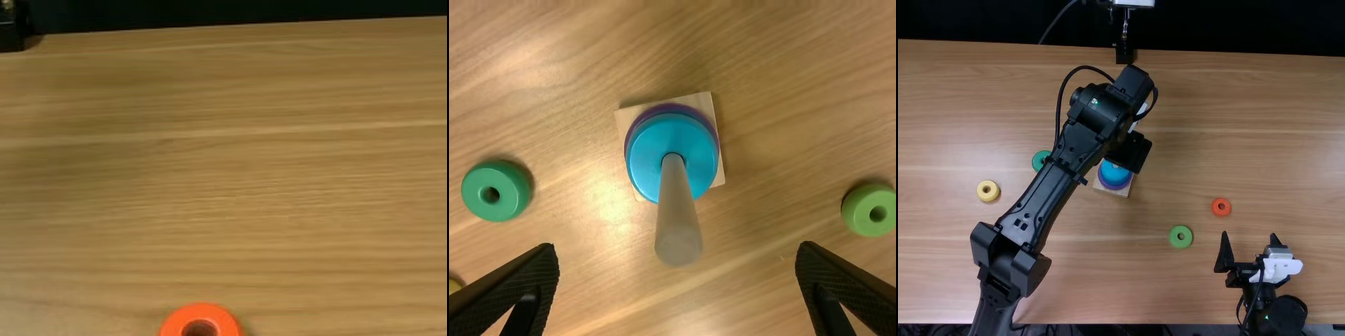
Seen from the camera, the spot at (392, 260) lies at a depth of 303 mm.
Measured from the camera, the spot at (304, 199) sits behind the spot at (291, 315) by 74 mm.
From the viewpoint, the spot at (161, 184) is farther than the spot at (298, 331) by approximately 101 mm.
